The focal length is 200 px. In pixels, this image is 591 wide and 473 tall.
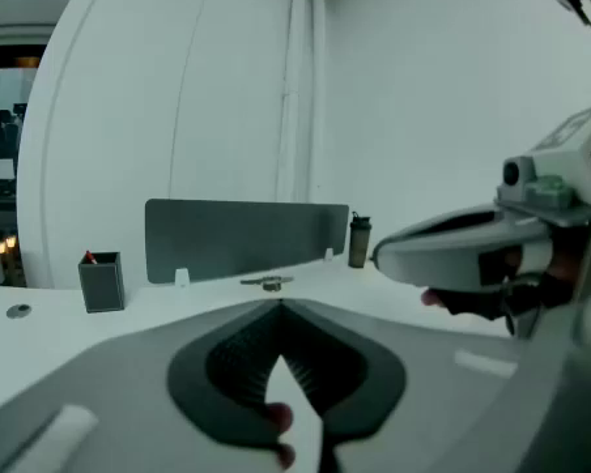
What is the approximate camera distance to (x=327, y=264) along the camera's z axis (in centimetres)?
82.3

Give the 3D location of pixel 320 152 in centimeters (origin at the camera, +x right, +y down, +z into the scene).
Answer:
(14.0, -43.3, 96.1)

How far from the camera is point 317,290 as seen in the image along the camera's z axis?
59.3cm

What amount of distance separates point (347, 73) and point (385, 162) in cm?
56.7

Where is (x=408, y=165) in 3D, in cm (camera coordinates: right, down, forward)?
(50.3, -29.4, 77.8)

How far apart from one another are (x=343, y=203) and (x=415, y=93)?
2.080 feet

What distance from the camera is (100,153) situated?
1.350 ft

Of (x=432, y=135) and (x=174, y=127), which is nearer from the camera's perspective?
(x=174, y=127)

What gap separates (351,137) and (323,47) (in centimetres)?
58.3

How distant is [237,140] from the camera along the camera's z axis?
730mm

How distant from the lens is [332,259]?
89.5 cm

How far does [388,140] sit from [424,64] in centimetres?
41.0

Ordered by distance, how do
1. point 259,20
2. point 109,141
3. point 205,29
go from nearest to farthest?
point 109,141 → point 205,29 → point 259,20

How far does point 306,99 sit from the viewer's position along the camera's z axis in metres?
0.91

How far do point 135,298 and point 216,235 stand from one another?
0.884 feet

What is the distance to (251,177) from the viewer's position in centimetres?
82.0

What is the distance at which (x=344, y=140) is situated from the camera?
945 mm

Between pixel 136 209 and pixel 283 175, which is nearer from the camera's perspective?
pixel 136 209

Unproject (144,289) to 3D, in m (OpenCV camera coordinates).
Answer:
(-0.392, 0.156, 0.438)

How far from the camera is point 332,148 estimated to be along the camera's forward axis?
3.265 feet

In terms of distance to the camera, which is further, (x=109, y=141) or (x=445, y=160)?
(x=445, y=160)

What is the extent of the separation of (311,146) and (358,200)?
370mm

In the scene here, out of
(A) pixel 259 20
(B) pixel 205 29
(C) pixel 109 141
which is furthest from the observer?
(A) pixel 259 20
